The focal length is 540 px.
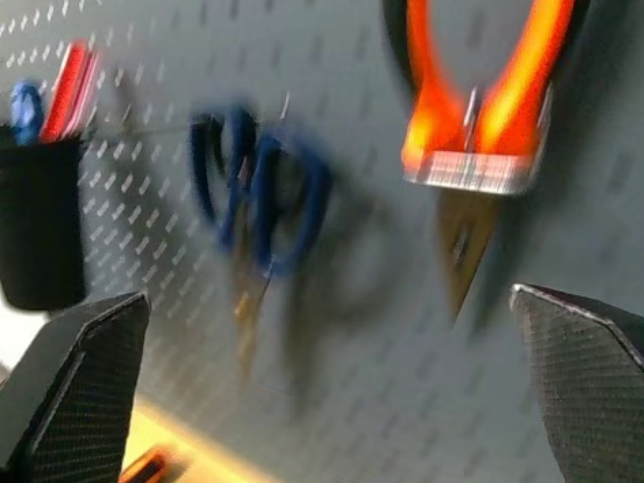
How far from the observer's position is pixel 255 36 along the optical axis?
246 millimetres

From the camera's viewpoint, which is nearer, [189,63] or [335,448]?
[189,63]

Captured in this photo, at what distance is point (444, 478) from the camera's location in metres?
0.281

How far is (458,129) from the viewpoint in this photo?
17.4 centimetres

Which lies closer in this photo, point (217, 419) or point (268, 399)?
point (268, 399)

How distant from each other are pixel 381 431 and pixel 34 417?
0.260 meters

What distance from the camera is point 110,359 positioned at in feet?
0.257

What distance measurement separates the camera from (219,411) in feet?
1.333

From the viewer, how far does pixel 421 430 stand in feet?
0.907

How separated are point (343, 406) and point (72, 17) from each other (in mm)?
291

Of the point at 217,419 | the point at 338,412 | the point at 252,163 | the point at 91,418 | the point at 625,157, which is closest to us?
the point at 91,418

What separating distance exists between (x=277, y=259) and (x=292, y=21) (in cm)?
11.2

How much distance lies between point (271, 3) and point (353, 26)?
44mm

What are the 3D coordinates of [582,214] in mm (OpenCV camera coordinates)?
(87, -9, 186)

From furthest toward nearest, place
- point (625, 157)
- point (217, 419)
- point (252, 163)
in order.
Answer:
point (217, 419)
point (252, 163)
point (625, 157)

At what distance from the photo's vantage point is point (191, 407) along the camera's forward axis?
434mm

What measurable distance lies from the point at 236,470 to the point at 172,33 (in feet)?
1.027

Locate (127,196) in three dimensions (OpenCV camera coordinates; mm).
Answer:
(-135, -31, 367)

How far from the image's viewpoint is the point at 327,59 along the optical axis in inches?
8.94

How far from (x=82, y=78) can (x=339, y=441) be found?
0.272 m

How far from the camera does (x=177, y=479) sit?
0.404 metres

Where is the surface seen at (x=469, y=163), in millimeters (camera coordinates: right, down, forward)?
(46, -24, 174)

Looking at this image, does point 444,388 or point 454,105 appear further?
point 444,388
